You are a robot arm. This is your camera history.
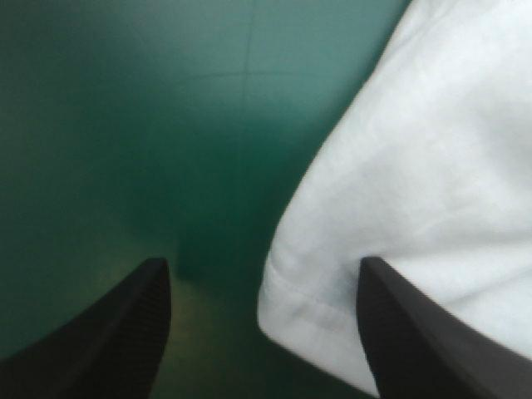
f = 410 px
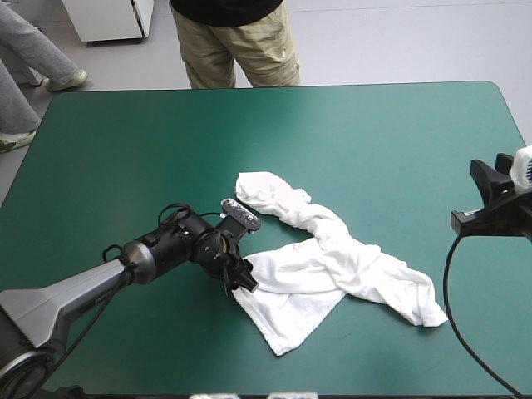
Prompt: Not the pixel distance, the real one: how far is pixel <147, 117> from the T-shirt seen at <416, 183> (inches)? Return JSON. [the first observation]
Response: {"value_in": 3.3}

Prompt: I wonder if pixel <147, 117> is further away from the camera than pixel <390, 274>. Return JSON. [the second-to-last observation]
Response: {"value": true}

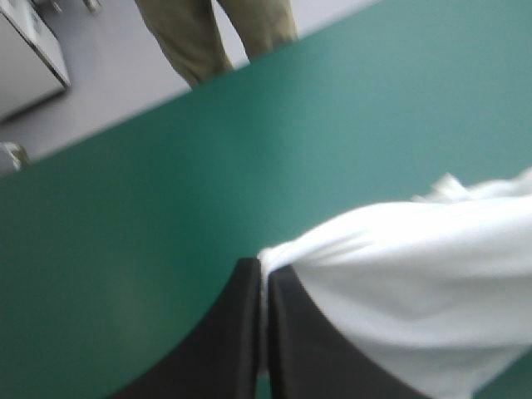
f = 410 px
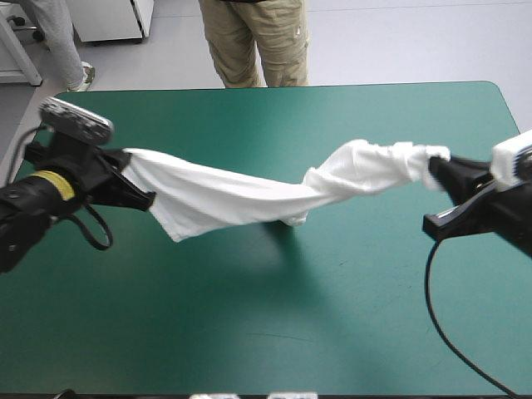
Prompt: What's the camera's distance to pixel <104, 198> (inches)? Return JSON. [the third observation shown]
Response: {"value_in": 23.9}

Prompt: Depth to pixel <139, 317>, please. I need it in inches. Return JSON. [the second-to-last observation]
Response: {"value_in": 19.3}

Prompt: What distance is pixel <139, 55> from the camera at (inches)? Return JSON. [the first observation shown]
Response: {"value_in": 5.1}

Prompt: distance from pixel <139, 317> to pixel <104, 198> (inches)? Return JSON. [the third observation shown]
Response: {"value_in": 7.8}

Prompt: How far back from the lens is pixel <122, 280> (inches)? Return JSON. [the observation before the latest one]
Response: {"value_in": 20.6}

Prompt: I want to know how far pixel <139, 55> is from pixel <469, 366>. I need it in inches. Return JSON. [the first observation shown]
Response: {"value_in": 4.7}

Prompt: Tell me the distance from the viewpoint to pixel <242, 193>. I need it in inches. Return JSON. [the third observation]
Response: {"value_in": 21.7}

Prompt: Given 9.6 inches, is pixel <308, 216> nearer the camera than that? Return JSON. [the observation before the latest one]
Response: {"value": false}

